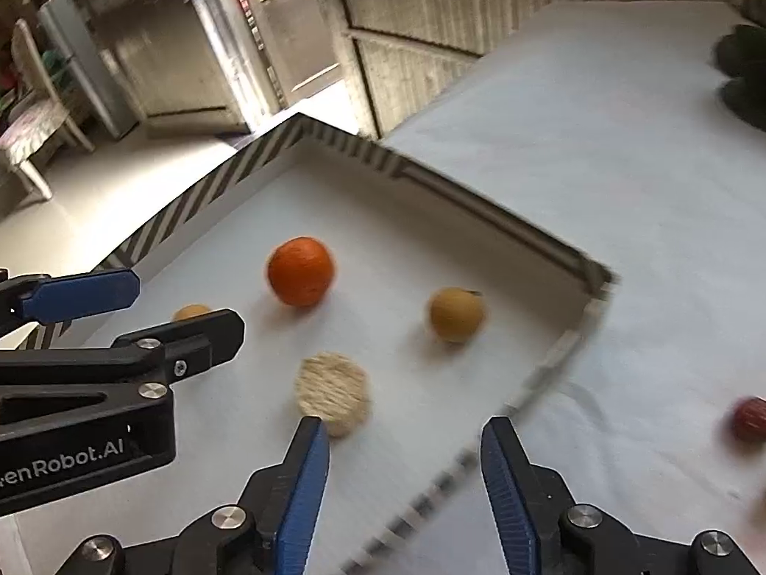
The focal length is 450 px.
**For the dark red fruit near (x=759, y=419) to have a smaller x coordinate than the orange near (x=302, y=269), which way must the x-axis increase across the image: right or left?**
Left.

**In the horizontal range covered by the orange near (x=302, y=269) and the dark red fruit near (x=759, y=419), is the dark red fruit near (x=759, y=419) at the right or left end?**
Right.

